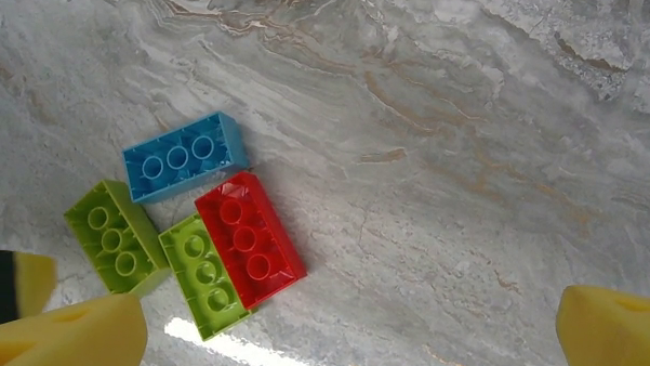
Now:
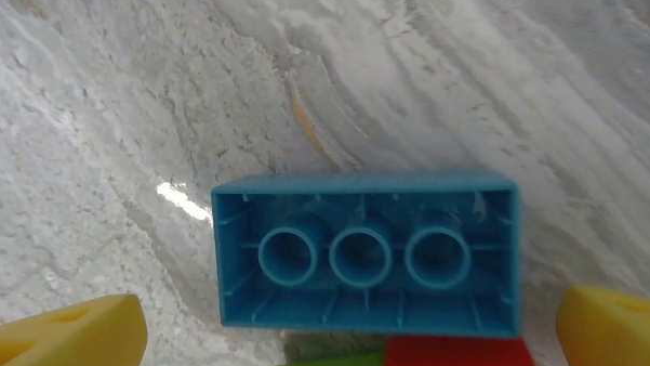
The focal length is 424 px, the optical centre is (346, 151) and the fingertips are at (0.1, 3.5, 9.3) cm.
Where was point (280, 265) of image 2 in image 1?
[150, 172]
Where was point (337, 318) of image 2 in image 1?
[173, 183]
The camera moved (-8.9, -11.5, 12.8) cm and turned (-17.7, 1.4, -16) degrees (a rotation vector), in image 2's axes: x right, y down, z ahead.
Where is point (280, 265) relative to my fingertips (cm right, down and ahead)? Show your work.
In image 1: (150, 172)
Lens distortion: small
With the camera's turn undone = (150, 172) rotated by (17.7, -1.4, 16) degrees = (147, -22)
Disparity in y = -22 - 265 = -287 px
Pixels from centre = -22 - 151 = -173 px
Depth = (focal length · move down - pixels from centre · move ahead) / disparity = (424 · (-11.5) - (-173) · 12.8) / (-287) = (-4876 - (-2214.4)) / (-287) = -2661.6 / (-287) = 9.3 cm
Right of the camera = (x - centre x) · depth / focal length = (280 - 346) · 9.3 / 424 = -1.4 cm
Down from the camera = (y - centre y) · depth / focal length = (265 - 151) · 9.3 / 424 = 2.5 cm
Offset = (right, down, depth) - fingertips = (-1.4, 2.5, 9.3) - (0.1, 3.5, 9.3) = (-1.5, -1.0, 0.0) cm
Is that point where the fingertips would close? yes
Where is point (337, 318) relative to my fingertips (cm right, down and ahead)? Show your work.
In image 1: (173, 183)
Lens distortion: small
With the camera's turn undone = (173, 183) rotated by (17.7, -1.4, 16) degrees = (170, -3)
Disparity in y = -3 - 318 = -321 px
Pixels from centre = -3 - 151 = -154 px
Depth = (focal length · move down - pixels from centre · move ahead) / disparity = (424 · (-11.5) - (-154) · 12.8) / (-321) = (-4876 - (-1971.2)) / (-321) = -2904.8 / (-321) = 9.0 cm
Right of the camera = (x - centre x) · depth / focal length = (337 - 346) · 9.0 / 424 = -0.2 cm
Down from the camera = (y - centre y) · depth / focal length = (318 - 151) · 9.0 / 424 = 3.5 cm
Offset = (right, down, depth) - fingertips = (-0.2, 3.5, 9.0) - (0.1, 3.5, 9.3) = (-0.3, 0.0, -0.3) cm
Is that point where the fingertips would close? yes
